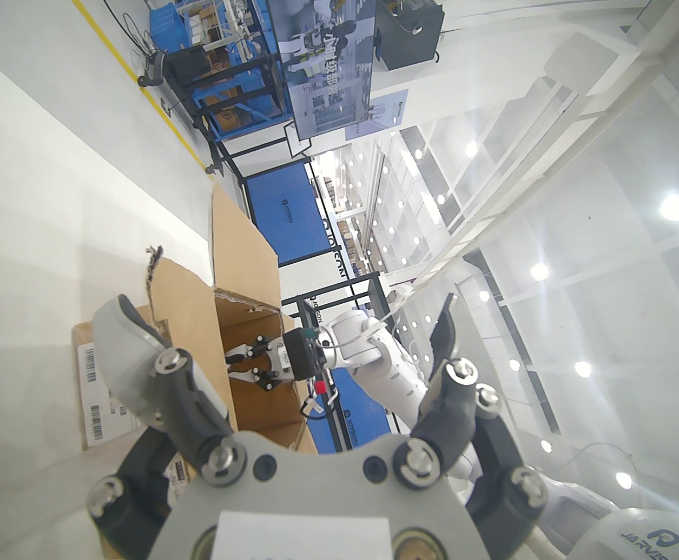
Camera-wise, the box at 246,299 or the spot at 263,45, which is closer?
The box at 246,299

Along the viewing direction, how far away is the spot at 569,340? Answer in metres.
4.250 m

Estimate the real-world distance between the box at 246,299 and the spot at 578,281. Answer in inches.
212.3 in

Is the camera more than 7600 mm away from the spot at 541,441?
No

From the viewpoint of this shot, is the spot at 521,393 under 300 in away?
Yes

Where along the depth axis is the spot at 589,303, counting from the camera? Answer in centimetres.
397.1 cm

